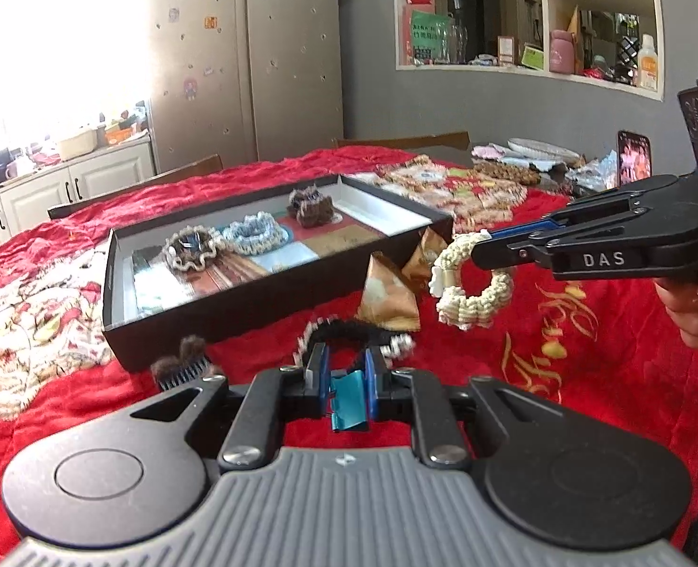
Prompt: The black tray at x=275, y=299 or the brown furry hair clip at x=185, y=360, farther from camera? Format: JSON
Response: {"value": "black tray"}

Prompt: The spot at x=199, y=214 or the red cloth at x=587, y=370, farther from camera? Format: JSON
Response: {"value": "spot at x=199, y=214"}

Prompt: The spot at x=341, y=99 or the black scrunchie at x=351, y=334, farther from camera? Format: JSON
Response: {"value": "spot at x=341, y=99"}

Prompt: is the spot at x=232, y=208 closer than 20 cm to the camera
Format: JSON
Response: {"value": false}

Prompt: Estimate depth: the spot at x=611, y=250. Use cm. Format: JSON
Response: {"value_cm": 12.4}

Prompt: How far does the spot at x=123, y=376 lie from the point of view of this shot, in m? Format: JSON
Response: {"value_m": 0.210}

